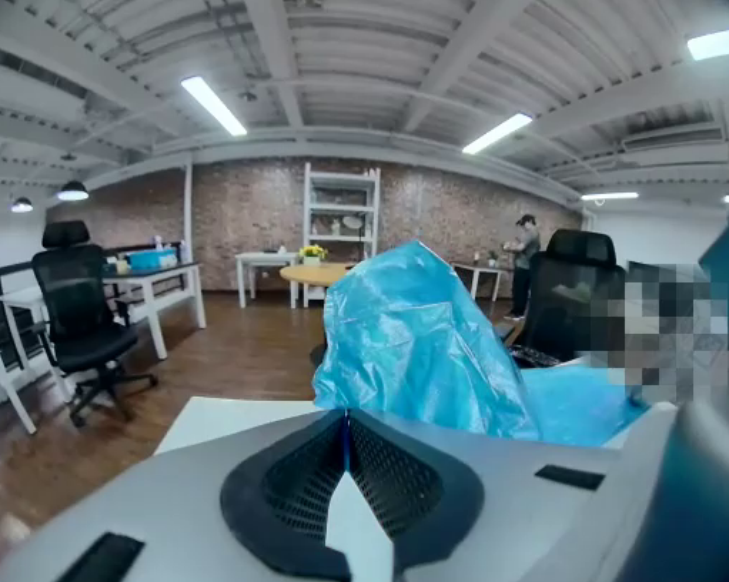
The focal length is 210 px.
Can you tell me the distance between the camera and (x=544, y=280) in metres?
0.964

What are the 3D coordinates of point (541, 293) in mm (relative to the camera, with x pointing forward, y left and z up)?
(972, -927, -5)

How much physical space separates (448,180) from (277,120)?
3.100 metres

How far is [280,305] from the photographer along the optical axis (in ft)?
9.767

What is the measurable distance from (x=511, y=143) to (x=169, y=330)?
548.8cm

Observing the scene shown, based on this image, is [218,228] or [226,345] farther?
[218,228]

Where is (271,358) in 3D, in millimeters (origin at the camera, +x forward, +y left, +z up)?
(1656, 774, -572)

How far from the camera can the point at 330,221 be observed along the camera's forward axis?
134.42 inches

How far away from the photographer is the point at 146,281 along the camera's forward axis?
46.46 inches

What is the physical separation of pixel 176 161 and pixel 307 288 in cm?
331.5

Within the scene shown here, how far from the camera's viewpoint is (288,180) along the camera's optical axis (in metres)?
3.171

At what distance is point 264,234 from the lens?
3287 mm

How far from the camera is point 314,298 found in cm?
319.8

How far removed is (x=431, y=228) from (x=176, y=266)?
3.768 metres

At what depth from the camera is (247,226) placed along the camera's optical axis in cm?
320.2

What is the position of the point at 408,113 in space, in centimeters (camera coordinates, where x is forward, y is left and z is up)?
(252.7, -66.2, 248.1)

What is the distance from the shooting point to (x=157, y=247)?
1.573m

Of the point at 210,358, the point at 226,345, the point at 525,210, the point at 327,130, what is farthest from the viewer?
the point at 525,210

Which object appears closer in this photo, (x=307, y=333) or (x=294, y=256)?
(x=307, y=333)

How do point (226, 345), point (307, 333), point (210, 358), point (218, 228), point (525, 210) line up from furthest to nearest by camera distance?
1. point (525, 210)
2. point (218, 228)
3. point (307, 333)
4. point (226, 345)
5. point (210, 358)

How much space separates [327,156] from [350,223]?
93.77 inches

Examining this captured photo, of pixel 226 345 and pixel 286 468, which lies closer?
pixel 286 468

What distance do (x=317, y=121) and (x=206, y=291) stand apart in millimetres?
3526
